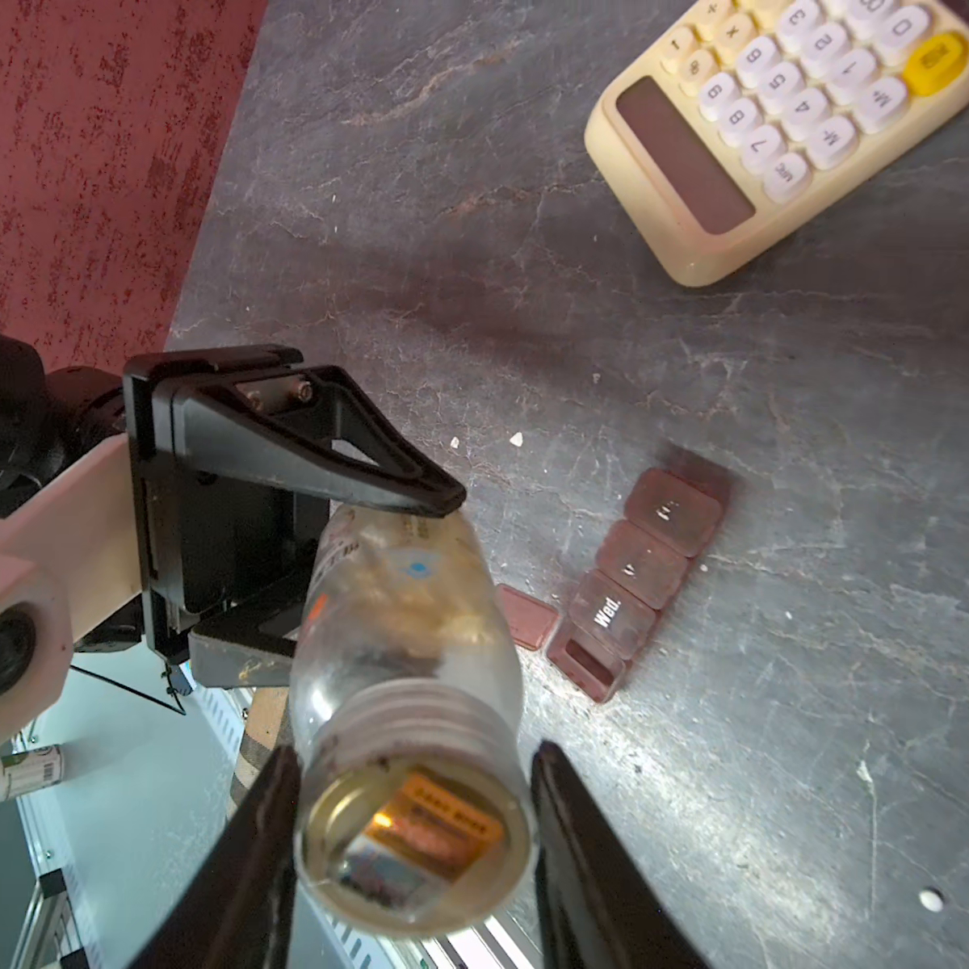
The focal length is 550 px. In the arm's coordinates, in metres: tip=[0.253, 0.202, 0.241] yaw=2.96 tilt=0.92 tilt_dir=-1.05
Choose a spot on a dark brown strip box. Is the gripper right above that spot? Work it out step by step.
Dark brown strip box: pixel (647, 571)
Spot straight below the gripper: (400, 782)
Gap right in the picture ≈ -0.017 m (measured parallel to the ground, though from here the point appears right of the landing spot)
Gap up in the picture ≈ 0.036 m
Picture right, in the arm's axes = (cos(yaw), sin(yaw)) = (cos(2.96), sin(2.96)) = (-0.984, 0.181)
Picture up, in the arm's axes = (-sin(yaw), cos(yaw)) = (-0.181, -0.984)
Move = gap right · picture right + gap up · picture up = -0.017 · (-0.984, 0.181) + 0.036 · (-0.181, -0.984) = (0.010, -0.039) m
New position = tip + move = (0.253, 0.202) + (0.010, -0.039) = (0.263, 0.163) m
Length of the move = √(0.010² + (-0.039)²) = 0.040 m
Lined up (within 0.02 m)? 0.040 ≥ 0.02, so no
